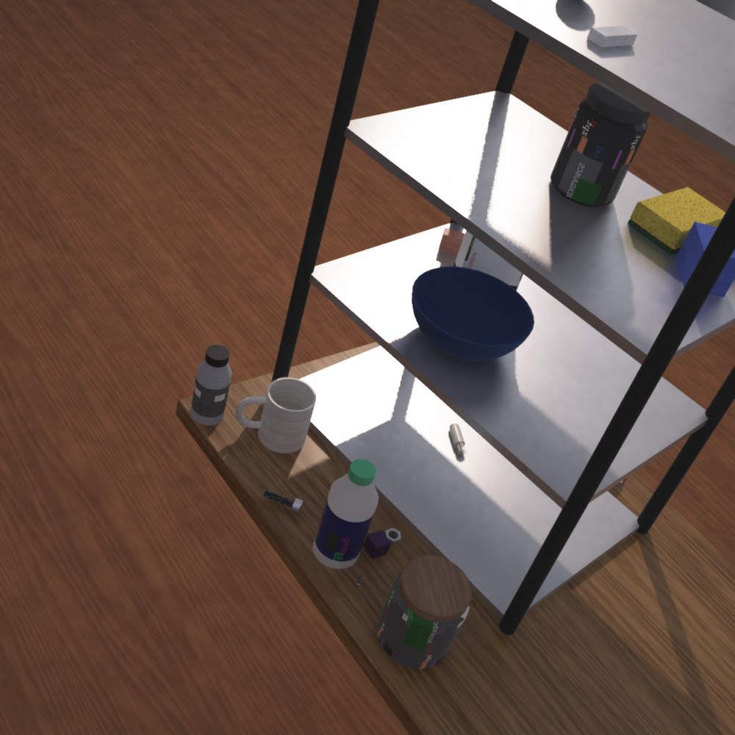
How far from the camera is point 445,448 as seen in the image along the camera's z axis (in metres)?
1.369

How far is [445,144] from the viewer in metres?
1.137

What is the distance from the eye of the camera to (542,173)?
1.139 meters

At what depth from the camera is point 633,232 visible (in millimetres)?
1083

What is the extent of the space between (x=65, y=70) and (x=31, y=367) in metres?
1.598

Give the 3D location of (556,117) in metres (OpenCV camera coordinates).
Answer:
(0.822, -1.084, 4.233)

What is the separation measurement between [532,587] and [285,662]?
0.952m

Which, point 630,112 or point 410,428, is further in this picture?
point 410,428

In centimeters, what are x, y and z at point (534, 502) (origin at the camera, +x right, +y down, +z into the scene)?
(22.8, 18.4, 133.0)

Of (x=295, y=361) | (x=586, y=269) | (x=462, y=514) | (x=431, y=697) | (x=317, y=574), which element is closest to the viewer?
(x=586, y=269)

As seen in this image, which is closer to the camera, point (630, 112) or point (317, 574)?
point (630, 112)

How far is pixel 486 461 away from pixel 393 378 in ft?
0.636

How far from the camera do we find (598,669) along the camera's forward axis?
1.162 meters

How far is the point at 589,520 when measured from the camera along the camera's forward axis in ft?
4.362

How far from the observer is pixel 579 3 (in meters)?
0.968

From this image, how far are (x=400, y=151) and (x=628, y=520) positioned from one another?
61.1cm

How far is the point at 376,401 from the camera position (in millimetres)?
1410

